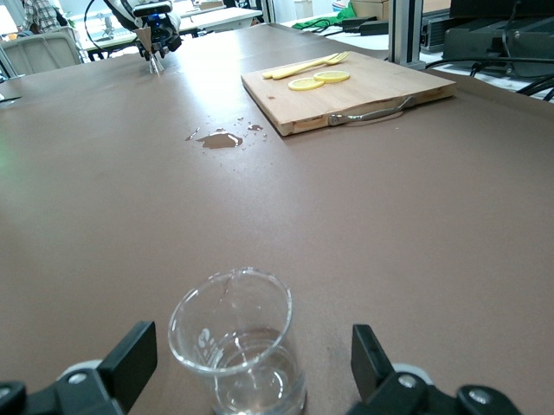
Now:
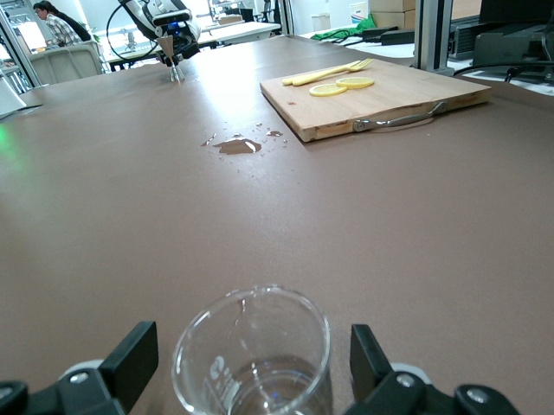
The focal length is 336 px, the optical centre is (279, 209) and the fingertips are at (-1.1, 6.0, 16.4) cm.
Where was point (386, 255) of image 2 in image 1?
[353, 240]
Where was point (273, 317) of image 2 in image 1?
[249, 295]
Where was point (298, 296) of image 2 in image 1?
[267, 275]
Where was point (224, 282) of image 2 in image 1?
[209, 267]
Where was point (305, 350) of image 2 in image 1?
[275, 321]
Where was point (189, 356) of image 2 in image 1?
[181, 326]
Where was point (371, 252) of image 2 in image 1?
[340, 238]
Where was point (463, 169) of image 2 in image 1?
[425, 160]
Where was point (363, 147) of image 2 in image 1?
[337, 140]
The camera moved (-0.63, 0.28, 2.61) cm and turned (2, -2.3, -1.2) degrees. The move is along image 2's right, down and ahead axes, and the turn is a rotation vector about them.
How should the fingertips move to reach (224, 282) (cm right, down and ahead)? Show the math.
Same point in image 1: (209, 267)
Lens distortion: small
With the camera's turn undone = (209, 267) rotated by (-2, 2.3, 1.2) degrees = (221, 277)
Disparity in y = 277 - 282 = -5 px, too small to triangulate
Depth: about 21.3 cm
Right of the camera = (x - centre x) * depth / focal length = (224 - 279) * 21.3 / 336 = -3.5 cm
Down from the camera = (y - centre y) * depth / focal length = (282 - 209) * 21.3 / 336 = 4.6 cm
From the fingertips = (right, down, depth) - fingertips = (-3.5, 4.6, 21.3) - (-1.1, 6.0, 16.4) = (-2.4, -1.4, 4.9) cm
Between the fingers? no
